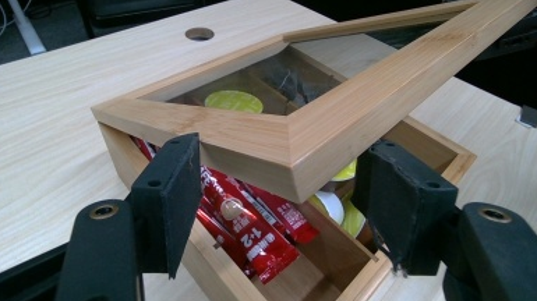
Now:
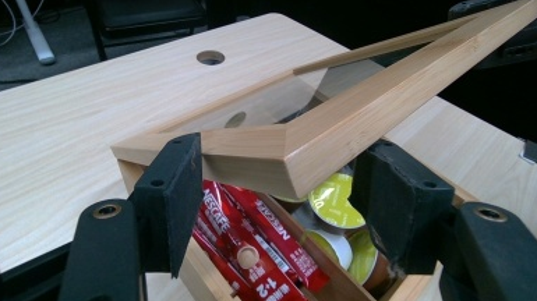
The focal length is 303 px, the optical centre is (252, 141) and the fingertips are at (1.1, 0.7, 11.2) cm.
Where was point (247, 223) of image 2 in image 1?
[232, 179]
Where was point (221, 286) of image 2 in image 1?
[203, 238]
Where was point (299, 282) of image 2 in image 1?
[286, 234]
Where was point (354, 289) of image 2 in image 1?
[347, 241]
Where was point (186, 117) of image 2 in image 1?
[172, 81]
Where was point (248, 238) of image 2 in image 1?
[233, 191]
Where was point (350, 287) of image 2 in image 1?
[342, 240]
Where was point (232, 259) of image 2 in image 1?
[216, 214]
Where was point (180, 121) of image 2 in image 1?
[166, 85]
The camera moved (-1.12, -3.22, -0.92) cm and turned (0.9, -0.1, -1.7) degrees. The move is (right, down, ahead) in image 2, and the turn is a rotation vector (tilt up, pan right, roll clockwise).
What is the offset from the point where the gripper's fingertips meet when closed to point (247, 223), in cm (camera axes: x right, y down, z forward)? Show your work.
In image 1: (232, 179)
Lens distortion: small
Without the rotation = (232, 179) rotated by (-0.9, 0.1, 1.7) degrees = (231, 183)
Shift in y = 183 - 223 = -40 px
Pixels from centre = 183 - 141 = 42 px
Depth = (focal length × move down - pixels from centre × move ahead) / shift = (303 × (-3.22) - 42 × (-0.92)) / (-40) = (-975.66 - (-38.64)) / (-40) = -937.02 / (-40) = 23.4 cm
Right of the camera = (x - centre x) × depth / focal length = (247 - 252) × 23.4 / 303 = -0.4 cm
Down from the camera = (y - centre y) × depth / focal length = (223 - 141) × 23.4 / 303 = 6.3 cm
Offset = (right, down, depth) - fingertips = (-0.4, 6.3, 23.4) - (1.1, 0.7, 11.2) = (-1.5, 5.6, 12.2) cm
Between the fingers? no
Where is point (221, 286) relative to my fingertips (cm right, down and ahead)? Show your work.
In image 1: (203, 238)
Lens distortion: small
Without the rotation = (203, 238) rotated by (-0.9, 0.1, 1.7) degrees = (200, 242)
Shift in y = 242 - 286 = -44 px
Pixels from centre = 242 - 141 = 101 px
Depth = (focal length × move down - pixels from centre × move ahead) / shift = (303 × (-3.22) - 101 × (-0.92)) / (-44) = (-975.66 - (-92.92)) / (-44) = -882.74 / (-44) = 20.1 cm
Right of the camera = (x - centre x) × depth / focal length = (221 - 252) × 20.1 / 303 = -2.1 cm
Down from the camera = (y - centre y) × depth / focal length = (286 - 141) × 20.1 / 303 = 9.6 cm
Offset = (right, down, depth) - fingertips = (-2.1, 9.6, 20.1) - (1.1, 0.7, 11.2) = (-3.2, 8.9, 8.9) cm
Between the fingers? no
